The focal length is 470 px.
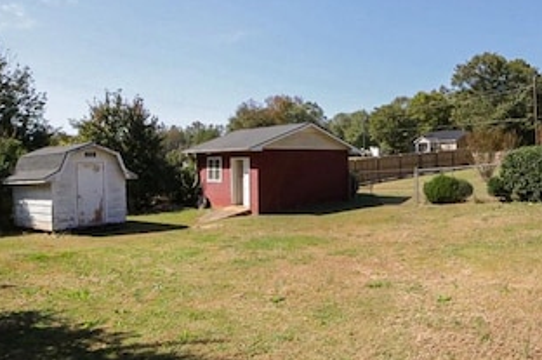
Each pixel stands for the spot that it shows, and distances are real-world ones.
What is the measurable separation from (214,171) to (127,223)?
4303 mm

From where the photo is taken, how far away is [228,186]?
64.3 ft

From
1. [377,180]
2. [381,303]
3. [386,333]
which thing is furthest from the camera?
[377,180]

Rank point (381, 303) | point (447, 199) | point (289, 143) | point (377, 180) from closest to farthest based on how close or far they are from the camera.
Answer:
point (381, 303) → point (447, 199) → point (289, 143) → point (377, 180)

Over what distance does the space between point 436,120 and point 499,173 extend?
45327 mm

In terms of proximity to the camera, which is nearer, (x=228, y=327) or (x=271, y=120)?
(x=228, y=327)

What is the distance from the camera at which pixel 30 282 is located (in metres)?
9.39

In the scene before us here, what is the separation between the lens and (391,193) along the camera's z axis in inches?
852

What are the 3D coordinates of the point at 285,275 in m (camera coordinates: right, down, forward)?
(0.32, 1.59, 8.22)

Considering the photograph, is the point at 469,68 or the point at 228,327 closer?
the point at 228,327

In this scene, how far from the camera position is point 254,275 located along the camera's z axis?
8.41m

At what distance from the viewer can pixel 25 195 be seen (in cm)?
1679

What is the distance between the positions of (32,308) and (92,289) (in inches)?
39.3

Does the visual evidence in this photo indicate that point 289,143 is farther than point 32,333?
Yes

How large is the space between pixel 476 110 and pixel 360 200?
35.8 metres

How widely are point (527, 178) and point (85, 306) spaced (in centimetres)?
1220

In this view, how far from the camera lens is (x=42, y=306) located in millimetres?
7732

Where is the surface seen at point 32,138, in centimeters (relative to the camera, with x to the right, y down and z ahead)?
(-1171, -225, 2783)

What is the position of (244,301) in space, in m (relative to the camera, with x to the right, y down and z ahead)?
(-0.30, 1.68, 6.99)

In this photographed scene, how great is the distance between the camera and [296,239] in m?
11.8

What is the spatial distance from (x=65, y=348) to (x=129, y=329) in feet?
2.20

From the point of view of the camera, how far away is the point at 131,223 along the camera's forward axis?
57.9ft

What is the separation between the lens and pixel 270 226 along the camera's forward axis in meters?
14.5
